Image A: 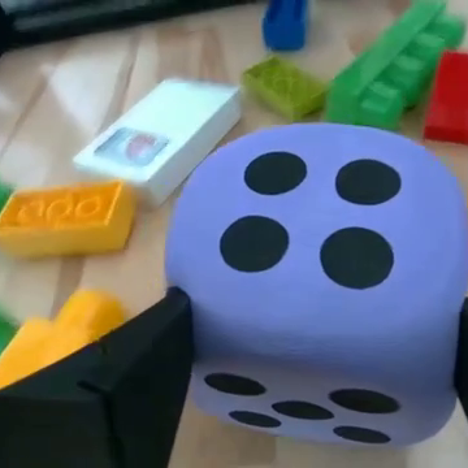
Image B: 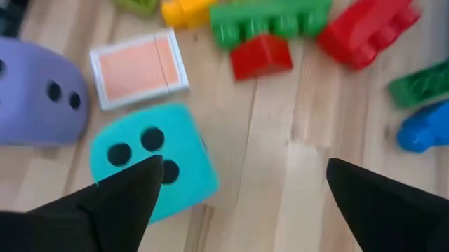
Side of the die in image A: right.
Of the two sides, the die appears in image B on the left.
